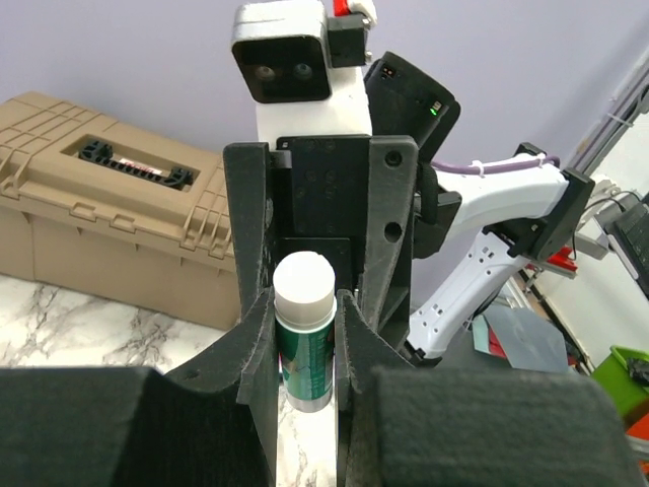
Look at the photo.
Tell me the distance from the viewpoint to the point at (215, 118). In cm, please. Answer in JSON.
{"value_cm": 70.3}
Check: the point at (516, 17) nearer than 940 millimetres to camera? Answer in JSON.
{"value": true}
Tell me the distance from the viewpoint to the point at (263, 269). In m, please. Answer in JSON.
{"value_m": 0.182}
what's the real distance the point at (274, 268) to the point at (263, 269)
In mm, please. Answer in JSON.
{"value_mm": 16}
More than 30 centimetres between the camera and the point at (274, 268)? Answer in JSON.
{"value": false}
